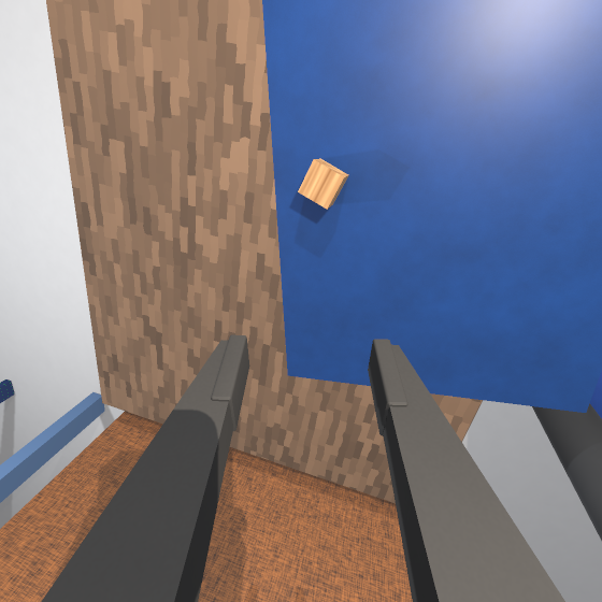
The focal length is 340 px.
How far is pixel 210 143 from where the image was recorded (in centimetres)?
37.0

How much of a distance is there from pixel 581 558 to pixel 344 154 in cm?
208.1

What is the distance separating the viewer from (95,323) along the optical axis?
1.720ft

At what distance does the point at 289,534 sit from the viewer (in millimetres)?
523

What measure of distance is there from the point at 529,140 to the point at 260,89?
25.3 cm

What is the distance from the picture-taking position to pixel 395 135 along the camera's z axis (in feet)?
1.057

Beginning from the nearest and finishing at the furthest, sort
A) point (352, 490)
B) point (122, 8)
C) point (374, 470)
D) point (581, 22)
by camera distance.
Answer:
point (581, 22)
point (122, 8)
point (374, 470)
point (352, 490)

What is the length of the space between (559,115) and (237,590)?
64.1 cm

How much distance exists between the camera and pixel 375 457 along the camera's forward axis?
485 mm

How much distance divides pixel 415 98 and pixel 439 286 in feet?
0.602

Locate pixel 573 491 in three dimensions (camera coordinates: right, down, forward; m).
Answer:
(1.095, 0.767, 1.365)

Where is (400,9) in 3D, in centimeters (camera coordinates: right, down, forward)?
(8.3, -24.5, 28.5)

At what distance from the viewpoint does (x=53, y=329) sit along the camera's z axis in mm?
1788

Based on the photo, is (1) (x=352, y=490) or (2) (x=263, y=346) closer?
(2) (x=263, y=346)

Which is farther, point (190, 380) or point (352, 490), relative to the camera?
point (352, 490)

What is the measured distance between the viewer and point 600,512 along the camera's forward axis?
458mm

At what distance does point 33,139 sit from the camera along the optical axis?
136.8 centimetres
